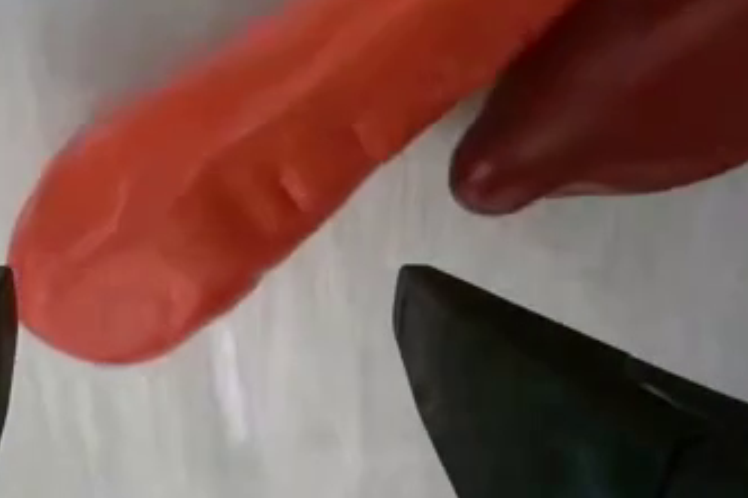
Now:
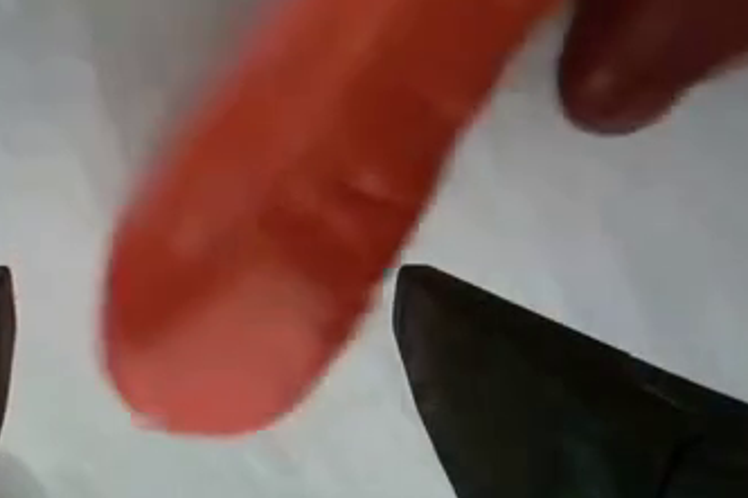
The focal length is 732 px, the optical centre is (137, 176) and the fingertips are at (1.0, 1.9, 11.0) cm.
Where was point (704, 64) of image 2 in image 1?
[559, 181]
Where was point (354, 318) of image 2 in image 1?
[238, 293]
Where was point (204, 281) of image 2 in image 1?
[130, 225]
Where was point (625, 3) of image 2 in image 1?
[519, 118]
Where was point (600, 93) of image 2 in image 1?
[482, 181]
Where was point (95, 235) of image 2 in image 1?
[33, 169]
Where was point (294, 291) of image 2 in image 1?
[202, 255]
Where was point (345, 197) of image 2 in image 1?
[273, 188]
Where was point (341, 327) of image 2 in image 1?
[223, 298]
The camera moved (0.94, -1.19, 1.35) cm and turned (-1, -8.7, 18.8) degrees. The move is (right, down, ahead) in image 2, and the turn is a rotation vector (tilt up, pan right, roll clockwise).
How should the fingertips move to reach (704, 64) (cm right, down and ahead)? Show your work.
Same point in image 1: (559, 181)
Lens distortion: small
Corrected for the turn = (559, 181) rotated by (1, 8.7, -18.8) degrees = (695, -2)
Parallax in y = -2 - 64 = -66 px
Pixels from centre = -2 - 176 = -178 px
Depth = (focal length · move down - pixels from centre · move ahead) / parallax = (732 · (-1.19) - (-178) · 1.35) / (-66) = (-871.08 - (-240.3)) / (-66) = -630.78 / (-66) = 9.6 cm
Right of the camera = (x - centre x) · depth / focal length = (704 - 137) · 9.6 / 732 = 7.4 cm
Down from the camera = (y - centre y) · depth / focal length = (64 - 176) · 9.6 / 732 = -1.5 cm
From the fingertips = (right, down, depth) - fingertips = (7.4, -1.5, 9.6) - (1.0, 1.9, 11.0) = (6.4, -3.4, -1.4) cm
Between the fingers? no
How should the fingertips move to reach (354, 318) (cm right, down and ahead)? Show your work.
Same point in image 1: (238, 293)
Lens distortion: small
Corrected for the turn = (238, 293) rotated by (1, 8.7, -18.8) degrees = (384, 226)
Parallax in y = 226 - 318 = -92 px
Pixels from centre = 226 - 176 = 50 px
Depth = (focal length · move down - pixels from centre · move ahead) / parallax = (732 · (-1.19) - 50 · 1.35) / (-92) = (-871.08 - 67.5) / (-92) = -938.58 / (-92) = 10.2 cm
Right of the camera = (x - centre x) · depth / focal length = (354 - 137) · 10.2 / 732 = 3.0 cm
Down from the camera = (y - centre y) · depth / focal length = (318 - 176) · 10.2 / 732 = 2.0 cm
From the fingertips = (right, down, depth) - fingertips = (3.0, 2.0, 10.2) - (1.0, 1.9, 11.0) = (2.0, 0.1, -0.8) cm
Between the fingers? maybe
